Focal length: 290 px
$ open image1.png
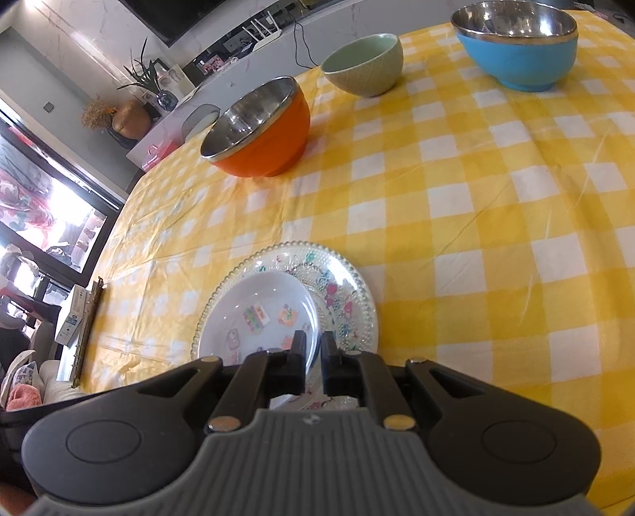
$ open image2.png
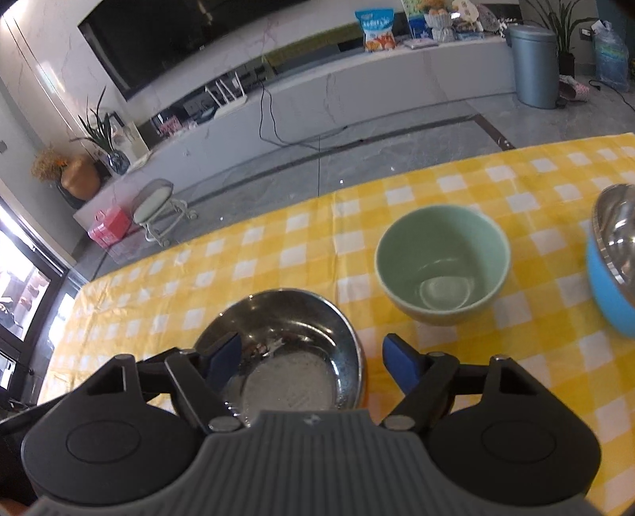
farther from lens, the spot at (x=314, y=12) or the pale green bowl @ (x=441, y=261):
the spot at (x=314, y=12)
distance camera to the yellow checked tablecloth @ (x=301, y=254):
321 millimetres
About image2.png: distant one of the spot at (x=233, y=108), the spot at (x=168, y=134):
the spot at (x=168, y=134)
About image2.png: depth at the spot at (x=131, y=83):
1255 millimetres
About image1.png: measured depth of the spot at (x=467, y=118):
211 millimetres
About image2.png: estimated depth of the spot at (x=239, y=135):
1427 millimetres
